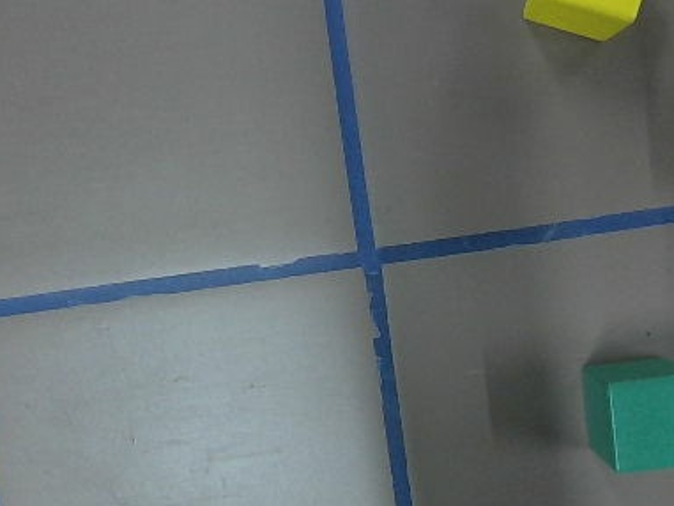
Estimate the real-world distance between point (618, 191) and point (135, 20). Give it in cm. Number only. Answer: 29.1
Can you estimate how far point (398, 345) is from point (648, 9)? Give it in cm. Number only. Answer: 23.5
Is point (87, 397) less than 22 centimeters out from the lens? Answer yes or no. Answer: no
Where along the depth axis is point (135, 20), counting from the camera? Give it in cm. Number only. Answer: 47.6
